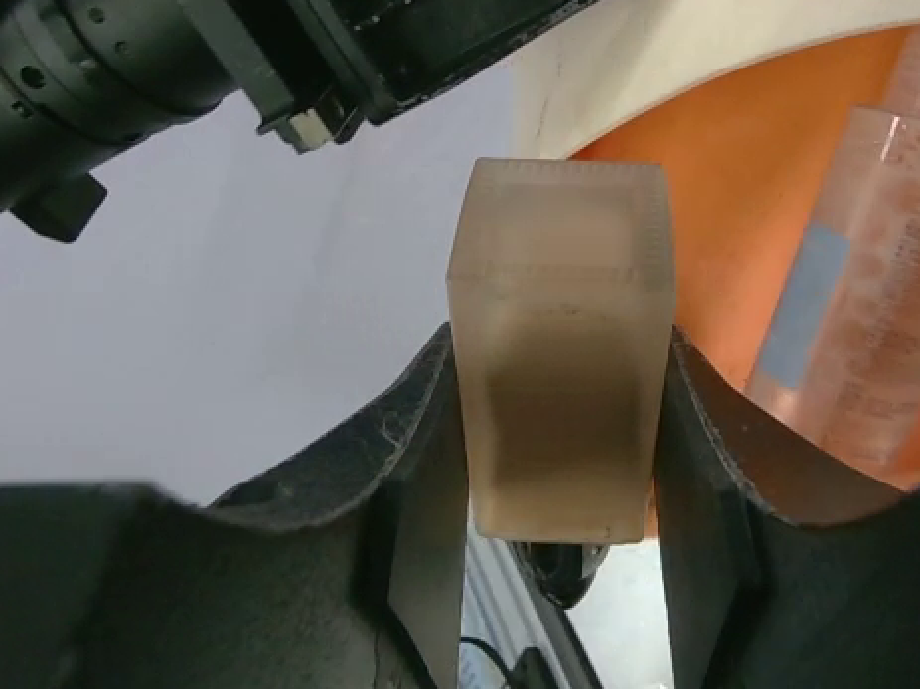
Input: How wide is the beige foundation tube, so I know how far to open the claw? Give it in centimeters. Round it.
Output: 3
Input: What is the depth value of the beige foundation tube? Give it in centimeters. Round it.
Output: 12
